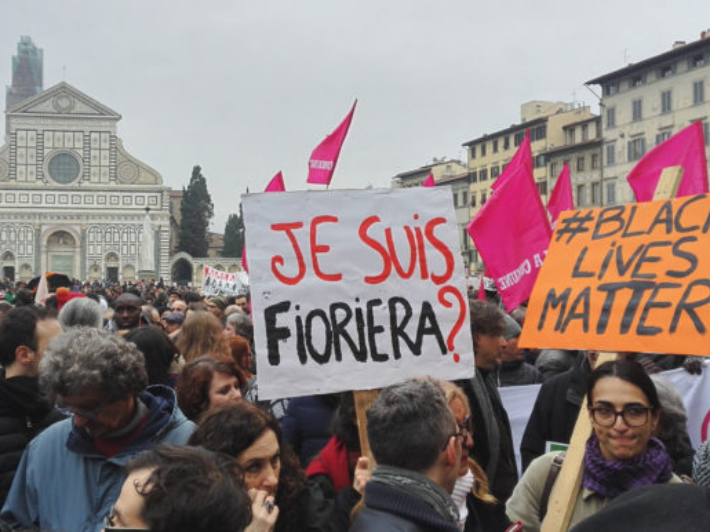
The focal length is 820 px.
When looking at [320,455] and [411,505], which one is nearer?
[411,505]

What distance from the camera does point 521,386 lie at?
15.9ft

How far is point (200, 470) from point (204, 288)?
68.3 ft

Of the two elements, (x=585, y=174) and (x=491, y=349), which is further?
(x=585, y=174)

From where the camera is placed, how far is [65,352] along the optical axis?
249 centimetres

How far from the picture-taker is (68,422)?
8.52 ft

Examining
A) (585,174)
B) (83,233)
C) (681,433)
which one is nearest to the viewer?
(681,433)

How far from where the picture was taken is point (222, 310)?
976 centimetres

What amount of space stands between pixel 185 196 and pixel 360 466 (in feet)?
234

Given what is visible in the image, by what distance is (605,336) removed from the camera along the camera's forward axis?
2757 millimetres

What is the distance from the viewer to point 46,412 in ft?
9.90

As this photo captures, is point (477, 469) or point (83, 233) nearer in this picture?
point (477, 469)

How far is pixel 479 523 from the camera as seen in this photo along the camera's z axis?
264 centimetres

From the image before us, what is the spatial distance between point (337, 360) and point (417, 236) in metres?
0.57

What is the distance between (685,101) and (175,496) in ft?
135

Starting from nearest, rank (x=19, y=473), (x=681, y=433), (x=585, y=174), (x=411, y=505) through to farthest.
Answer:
(x=411, y=505), (x=19, y=473), (x=681, y=433), (x=585, y=174)

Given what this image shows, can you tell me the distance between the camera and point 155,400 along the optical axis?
8.76 ft

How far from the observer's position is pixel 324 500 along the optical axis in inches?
99.3

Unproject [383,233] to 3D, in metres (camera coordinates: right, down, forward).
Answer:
(0.11, -0.12, 3.15)

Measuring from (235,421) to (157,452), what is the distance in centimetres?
68

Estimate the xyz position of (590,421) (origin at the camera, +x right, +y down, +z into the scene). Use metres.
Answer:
(0.74, 0.49, 2.59)

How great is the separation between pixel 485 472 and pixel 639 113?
41174mm

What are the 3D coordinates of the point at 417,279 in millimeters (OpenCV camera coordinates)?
(234, 49, 3108)
